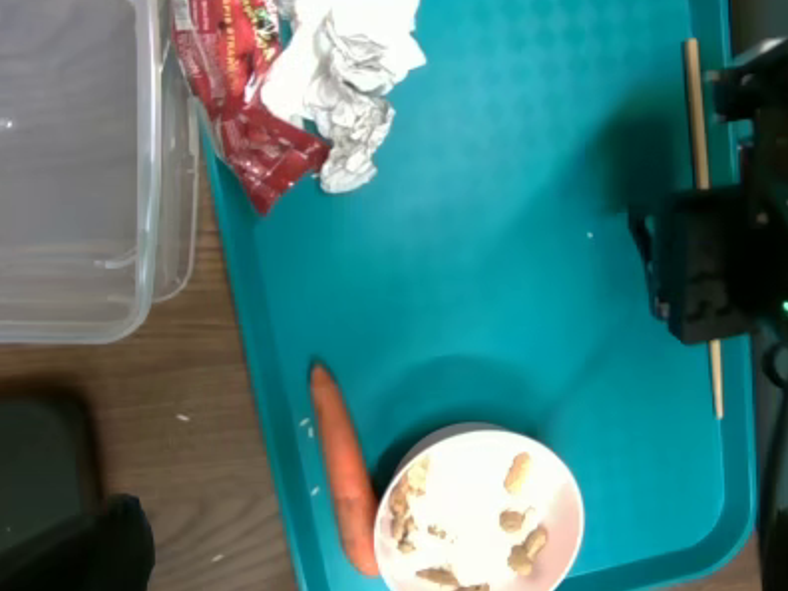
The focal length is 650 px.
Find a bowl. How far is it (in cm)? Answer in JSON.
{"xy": [468, 452], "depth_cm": 39.1}
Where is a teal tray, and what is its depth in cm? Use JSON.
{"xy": [450, 279], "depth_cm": 38.3}
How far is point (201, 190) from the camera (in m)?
0.349
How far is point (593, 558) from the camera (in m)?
0.432
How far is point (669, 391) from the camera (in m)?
0.419
